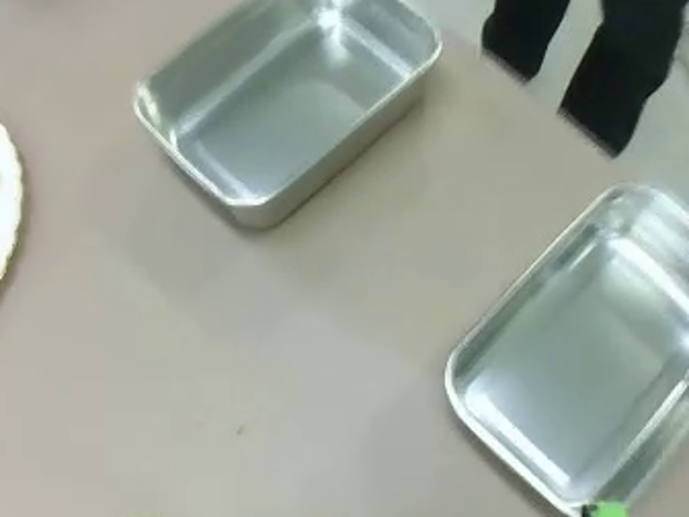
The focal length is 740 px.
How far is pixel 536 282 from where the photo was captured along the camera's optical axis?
0.421m

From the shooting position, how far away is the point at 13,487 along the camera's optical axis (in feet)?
1.364

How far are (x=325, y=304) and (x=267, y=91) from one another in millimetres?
162

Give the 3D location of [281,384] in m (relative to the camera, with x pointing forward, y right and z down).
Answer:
(0.436, -0.037, 0.075)

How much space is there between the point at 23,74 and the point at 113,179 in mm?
135

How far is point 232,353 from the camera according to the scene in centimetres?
44.4

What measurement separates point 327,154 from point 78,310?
0.187 metres

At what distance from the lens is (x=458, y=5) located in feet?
5.123

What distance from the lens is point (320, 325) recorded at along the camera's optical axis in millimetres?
449

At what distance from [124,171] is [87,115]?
0.197 ft

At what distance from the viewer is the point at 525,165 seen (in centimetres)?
48.7

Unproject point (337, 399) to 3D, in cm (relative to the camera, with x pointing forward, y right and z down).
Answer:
(43.2, -0.4, 8.2)

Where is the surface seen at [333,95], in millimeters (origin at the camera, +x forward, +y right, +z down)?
(508, -8, -113)

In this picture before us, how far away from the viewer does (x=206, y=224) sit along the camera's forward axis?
0.476m

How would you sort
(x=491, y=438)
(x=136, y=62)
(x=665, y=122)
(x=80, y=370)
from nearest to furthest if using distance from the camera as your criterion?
(x=491, y=438) → (x=80, y=370) → (x=136, y=62) → (x=665, y=122)

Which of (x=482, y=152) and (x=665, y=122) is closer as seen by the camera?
(x=482, y=152)

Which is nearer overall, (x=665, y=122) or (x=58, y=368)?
(x=58, y=368)

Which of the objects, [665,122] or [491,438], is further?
[665,122]

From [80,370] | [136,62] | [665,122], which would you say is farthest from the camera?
[665,122]

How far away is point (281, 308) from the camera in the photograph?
1.489 feet

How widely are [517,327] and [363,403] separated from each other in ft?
0.339

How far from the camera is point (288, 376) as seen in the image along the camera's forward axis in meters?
0.438

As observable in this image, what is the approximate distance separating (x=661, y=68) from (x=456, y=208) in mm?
831
